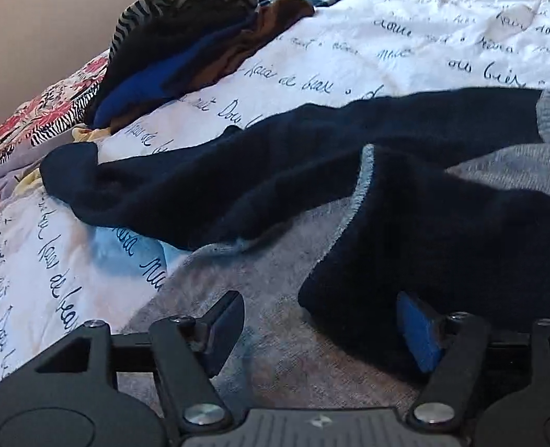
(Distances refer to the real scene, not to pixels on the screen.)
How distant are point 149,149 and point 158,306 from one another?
0.194 meters

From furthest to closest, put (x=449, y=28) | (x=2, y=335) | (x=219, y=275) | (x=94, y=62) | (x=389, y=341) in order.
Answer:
(x=94, y=62)
(x=449, y=28)
(x=2, y=335)
(x=219, y=275)
(x=389, y=341)

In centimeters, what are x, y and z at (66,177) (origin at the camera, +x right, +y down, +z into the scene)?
(-21.0, -4.3, 35.2)

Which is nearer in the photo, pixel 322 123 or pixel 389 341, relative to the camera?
pixel 389 341

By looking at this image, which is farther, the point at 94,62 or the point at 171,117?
the point at 94,62

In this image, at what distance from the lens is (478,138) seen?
0.663 ft

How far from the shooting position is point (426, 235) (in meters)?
0.155

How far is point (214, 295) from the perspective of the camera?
193 mm

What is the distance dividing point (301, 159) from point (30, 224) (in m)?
0.295

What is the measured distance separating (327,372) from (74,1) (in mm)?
2045

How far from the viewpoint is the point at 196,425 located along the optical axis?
0.187ft

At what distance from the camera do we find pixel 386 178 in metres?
0.170

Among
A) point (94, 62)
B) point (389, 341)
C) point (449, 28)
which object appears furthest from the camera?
point (94, 62)

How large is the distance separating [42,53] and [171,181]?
1852mm

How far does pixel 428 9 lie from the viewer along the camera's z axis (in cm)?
40.7

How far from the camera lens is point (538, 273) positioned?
0.420ft

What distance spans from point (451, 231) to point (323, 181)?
3.17 inches

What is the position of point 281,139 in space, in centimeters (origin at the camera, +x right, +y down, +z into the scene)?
(0.4, -5.3, 24.5)

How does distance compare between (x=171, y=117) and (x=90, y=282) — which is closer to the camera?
(x=90, y=282)

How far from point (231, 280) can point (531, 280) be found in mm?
139

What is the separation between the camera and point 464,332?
0.275 ft

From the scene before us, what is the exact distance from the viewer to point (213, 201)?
233mm

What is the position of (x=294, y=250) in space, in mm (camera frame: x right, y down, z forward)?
(9, 14, 195)
